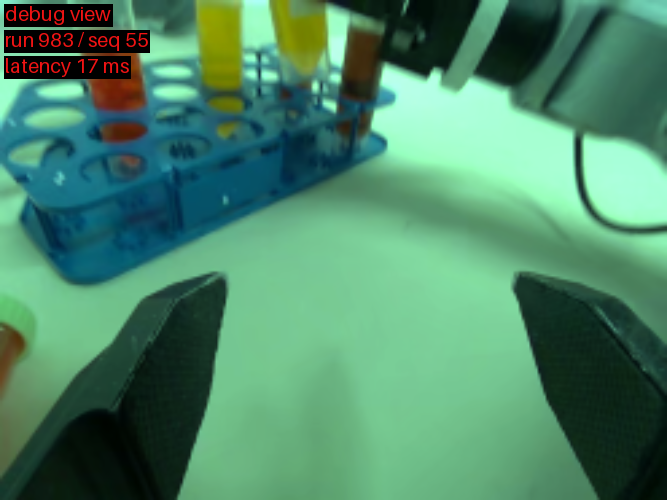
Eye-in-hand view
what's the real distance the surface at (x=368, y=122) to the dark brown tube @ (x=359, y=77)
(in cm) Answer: Approx. 3.4 centimeters
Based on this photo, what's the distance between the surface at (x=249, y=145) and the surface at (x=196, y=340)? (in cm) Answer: Approx. 15.6 centimeters
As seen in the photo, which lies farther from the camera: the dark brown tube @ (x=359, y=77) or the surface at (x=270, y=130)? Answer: The dark brown tube @ (x=359, y=77)
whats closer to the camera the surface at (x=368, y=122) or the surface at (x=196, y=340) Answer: The surface at (x=196, y=340)
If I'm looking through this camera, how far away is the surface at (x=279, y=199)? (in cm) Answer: Approx. 26.1 centimeters
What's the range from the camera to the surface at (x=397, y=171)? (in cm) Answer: Approx. 30.9 centimeters
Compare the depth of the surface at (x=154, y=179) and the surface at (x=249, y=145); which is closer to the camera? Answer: The surface at (x=154, y=179)
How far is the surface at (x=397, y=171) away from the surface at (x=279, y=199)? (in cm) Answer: Approx. 9.9 centimeters
